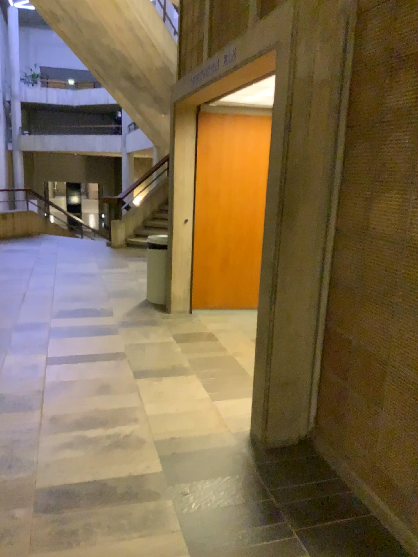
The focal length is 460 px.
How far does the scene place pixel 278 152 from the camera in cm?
220

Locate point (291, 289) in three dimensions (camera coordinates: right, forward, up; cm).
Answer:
(43, 238, -9)

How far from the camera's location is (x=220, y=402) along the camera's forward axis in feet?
9.77

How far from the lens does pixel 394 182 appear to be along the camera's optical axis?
1955 mm

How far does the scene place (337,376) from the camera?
2.40m

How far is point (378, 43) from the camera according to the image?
204 cm

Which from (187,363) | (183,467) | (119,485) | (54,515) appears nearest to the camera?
(54,515)

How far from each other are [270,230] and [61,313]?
2.84 m

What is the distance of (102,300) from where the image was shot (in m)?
4.94

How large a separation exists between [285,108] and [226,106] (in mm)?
2443

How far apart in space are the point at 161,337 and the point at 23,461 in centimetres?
186

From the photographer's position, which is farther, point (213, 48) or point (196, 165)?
point (196, 165)

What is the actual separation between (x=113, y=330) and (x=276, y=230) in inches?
89.6

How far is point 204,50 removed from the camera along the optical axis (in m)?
4.01

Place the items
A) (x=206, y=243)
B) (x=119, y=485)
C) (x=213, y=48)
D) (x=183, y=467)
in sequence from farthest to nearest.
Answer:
(x=206, y=243), (x=213, y=48), (x=183, y=467), (x=119, y=485)

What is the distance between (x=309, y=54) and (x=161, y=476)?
82.6 inches

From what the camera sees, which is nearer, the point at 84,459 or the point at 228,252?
the point at 84,459

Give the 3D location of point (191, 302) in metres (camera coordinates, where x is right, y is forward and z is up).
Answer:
(-0.17, 4.82, -0.31)

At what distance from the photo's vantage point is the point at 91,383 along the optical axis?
313cm

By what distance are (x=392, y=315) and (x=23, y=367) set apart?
2.53 metres

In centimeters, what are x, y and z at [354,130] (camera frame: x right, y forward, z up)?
(70, 221, 68)

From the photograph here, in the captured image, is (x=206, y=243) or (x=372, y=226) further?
(x=206, y=243)

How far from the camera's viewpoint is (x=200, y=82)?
3.43 metres
